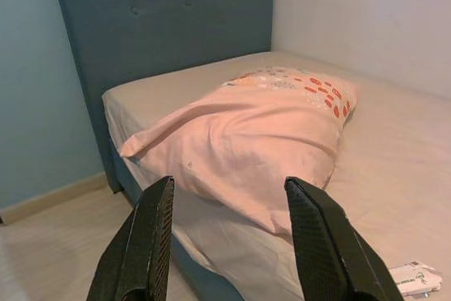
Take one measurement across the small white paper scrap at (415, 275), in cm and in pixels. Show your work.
Actual size ≈ 4.4 cm
Opposite edges: (411, 262), (422, 294)
Size in pixels = √((422 − 411)² + (294 − 262)²) = 34 px
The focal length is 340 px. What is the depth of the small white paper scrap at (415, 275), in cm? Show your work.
Depth = focal length × actual size / size in pixels = 340 × 4.4 / 34 = 44.0 cm
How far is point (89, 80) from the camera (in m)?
1.11
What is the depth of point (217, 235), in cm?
64.7
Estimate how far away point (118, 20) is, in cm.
108.3
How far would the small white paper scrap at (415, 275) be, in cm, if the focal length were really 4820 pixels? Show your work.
Depth = focal length × actual size / size in pixels = 4820 × 4.4 / 34 = 623.8 cm
